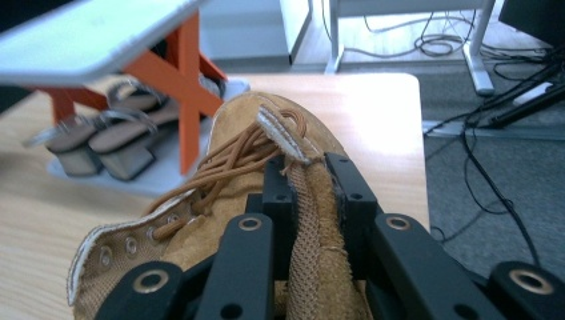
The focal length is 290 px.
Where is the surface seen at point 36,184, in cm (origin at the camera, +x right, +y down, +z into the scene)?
(-35.5, 3.7, 41.7)

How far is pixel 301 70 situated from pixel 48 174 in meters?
1.55

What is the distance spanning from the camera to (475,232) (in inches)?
36.69

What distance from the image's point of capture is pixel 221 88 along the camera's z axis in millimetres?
498

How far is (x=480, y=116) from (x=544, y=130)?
0.23 metres

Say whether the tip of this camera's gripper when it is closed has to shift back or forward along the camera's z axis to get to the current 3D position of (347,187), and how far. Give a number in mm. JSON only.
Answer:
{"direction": "back", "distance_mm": 28}

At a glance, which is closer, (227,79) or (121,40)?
(121,40)

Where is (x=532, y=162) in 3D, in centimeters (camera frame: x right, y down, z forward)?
(93.8, 1.0, 107.5)

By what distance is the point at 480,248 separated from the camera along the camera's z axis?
2.936ft

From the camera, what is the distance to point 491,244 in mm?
897

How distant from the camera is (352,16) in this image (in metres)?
1.62

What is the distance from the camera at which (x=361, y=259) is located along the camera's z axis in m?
0.08

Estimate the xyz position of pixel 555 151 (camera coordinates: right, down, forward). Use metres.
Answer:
(1.034, -0.030, 1.089)

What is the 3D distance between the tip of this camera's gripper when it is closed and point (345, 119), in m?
0.31

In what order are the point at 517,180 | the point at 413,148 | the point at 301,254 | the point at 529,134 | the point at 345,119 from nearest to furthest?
the point at 301,254, the point at 413,148, the point at 345,119, the point at 517,180, the point at 529,134

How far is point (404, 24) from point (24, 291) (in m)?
2.29

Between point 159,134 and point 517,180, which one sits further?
point 517,180

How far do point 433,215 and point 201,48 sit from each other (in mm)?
1666

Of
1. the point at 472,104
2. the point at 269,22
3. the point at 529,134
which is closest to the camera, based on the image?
the point at 529,134

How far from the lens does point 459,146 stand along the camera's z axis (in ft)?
3.88

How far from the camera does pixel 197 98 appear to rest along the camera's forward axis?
366 millimetres

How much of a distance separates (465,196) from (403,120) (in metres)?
0.83

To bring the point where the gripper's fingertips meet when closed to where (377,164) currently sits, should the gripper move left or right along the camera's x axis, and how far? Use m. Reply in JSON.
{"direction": "right", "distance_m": 0.104}

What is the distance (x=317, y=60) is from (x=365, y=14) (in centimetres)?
38.1

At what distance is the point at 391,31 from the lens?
1.95m

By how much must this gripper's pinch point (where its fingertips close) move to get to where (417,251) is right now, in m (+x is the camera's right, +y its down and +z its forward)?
(0.021, 0.013, -0.050)
